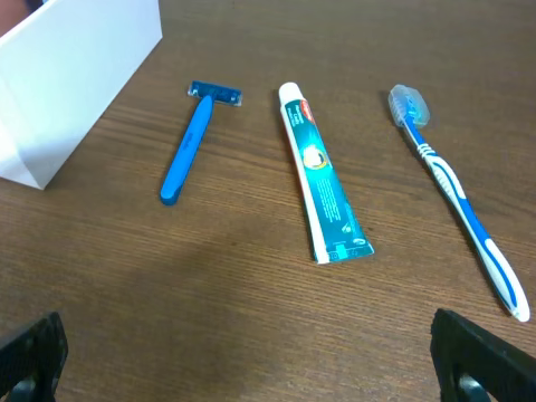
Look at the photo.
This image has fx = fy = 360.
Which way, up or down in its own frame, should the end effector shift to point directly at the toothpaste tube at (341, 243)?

Down

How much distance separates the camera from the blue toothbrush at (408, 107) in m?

0.285 m

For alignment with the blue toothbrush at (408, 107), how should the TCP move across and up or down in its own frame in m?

Right by 0.131 m / up by 0.019 m

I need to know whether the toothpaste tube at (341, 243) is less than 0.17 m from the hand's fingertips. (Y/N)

Y

